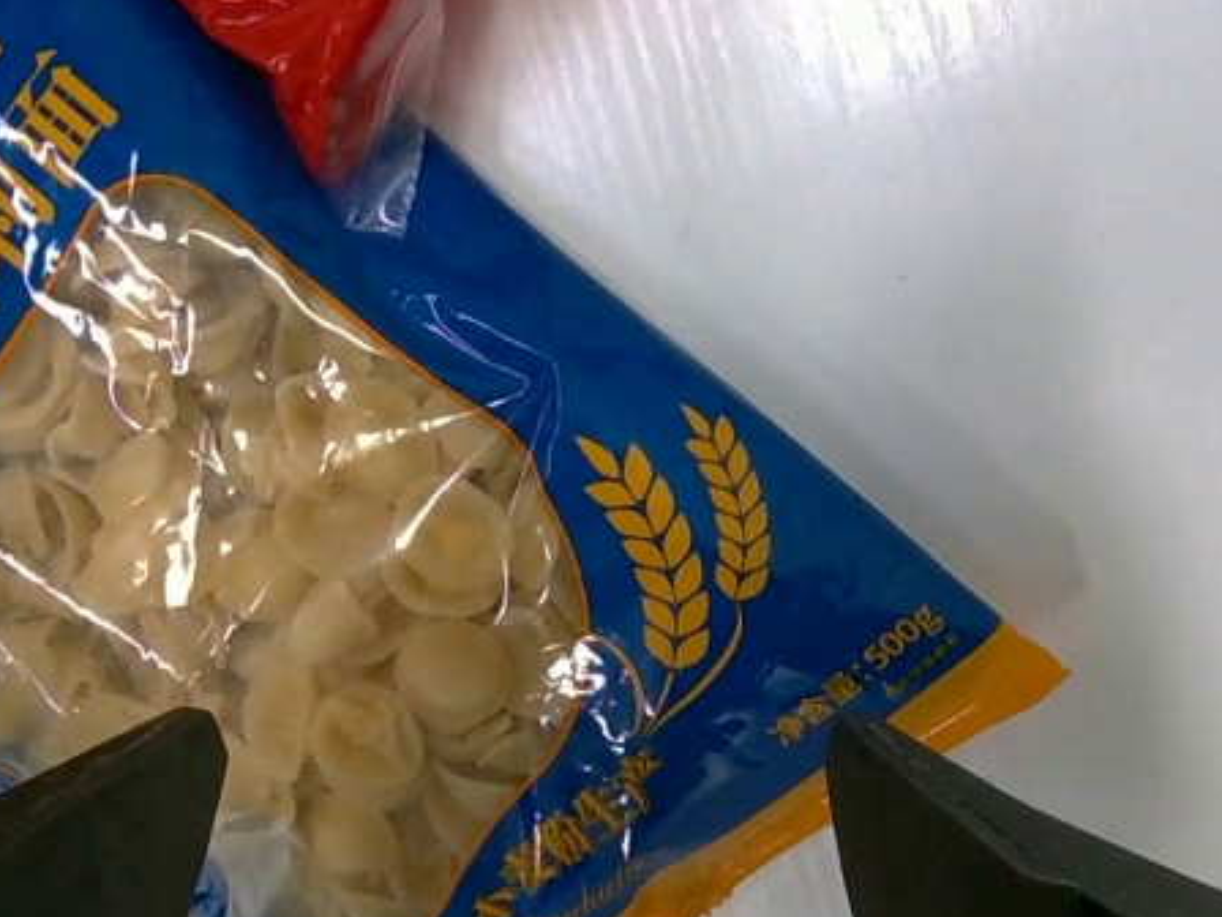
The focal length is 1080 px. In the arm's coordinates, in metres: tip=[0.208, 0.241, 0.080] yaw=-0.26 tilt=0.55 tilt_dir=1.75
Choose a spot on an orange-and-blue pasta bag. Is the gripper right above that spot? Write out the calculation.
Orange-and-blue pasta bag: pixel (75, 438)
Where the gripper would land: (584, 629)
Offset right in the image ≈ -0.087 m
Offset up in the image ≈ 0.032 m
Image right, in the arm's axes = (cos(yaw), sin(yaw)) = (cos(-0.26), sin(-0.26)) = (0.966, -0.257)
Image up, in the arm's axes = (-sin(yaw), cos(yaw)) = (0.257, 0.966)
Move = offset right · image right + offset up · image up = -0.087 · (0.966, -0.257) + 0.032 · (0.257, 0.966) = (-0.076, 0.053) m
New position = tip + move = (0.208, 0.241) + (-0.076, 0.053) = (0.132, 0.294) m
Length of the move = √((-0.076)² + 0.053²) = 0.093 m
Lined up (within 0.02 m)? 0.093 ≥ 0.02, so no
